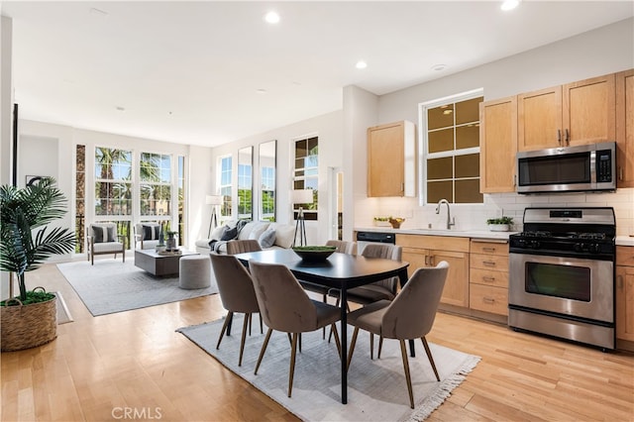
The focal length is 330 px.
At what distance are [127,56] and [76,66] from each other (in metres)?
0.84

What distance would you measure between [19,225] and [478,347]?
4099 millimetres

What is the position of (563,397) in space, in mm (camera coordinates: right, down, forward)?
(1579, 1198, 2092)

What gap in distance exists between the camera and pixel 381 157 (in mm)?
4645

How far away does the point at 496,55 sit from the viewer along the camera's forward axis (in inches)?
149

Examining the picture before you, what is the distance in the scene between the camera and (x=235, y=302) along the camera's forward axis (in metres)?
2.57

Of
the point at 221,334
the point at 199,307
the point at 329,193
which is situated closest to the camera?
the point at 221,334

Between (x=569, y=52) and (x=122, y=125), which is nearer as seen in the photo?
(x=569, y=52)

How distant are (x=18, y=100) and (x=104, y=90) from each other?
1.81 meters

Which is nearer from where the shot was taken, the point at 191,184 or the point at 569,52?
the point at 569,52

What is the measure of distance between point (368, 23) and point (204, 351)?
3313mm

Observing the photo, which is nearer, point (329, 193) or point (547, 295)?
point (547, 295)

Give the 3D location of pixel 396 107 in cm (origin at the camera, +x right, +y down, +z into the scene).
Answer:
(119, -154, 485)

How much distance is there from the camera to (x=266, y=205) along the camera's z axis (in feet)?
24.9

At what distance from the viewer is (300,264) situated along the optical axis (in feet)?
8.13

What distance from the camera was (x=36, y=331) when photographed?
2830 mm

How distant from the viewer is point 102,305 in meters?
3.98

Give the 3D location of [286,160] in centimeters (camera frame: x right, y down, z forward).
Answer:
(-65, -108, 707)

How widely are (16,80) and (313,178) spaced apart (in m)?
4.72

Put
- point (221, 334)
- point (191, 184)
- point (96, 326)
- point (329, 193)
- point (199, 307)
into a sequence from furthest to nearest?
point (191, 184), point (329, 193), point (199, 307), point (96, 326), point (221, 334)

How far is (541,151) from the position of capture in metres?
3.28

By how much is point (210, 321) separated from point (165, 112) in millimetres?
4330

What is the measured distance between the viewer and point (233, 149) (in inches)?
341
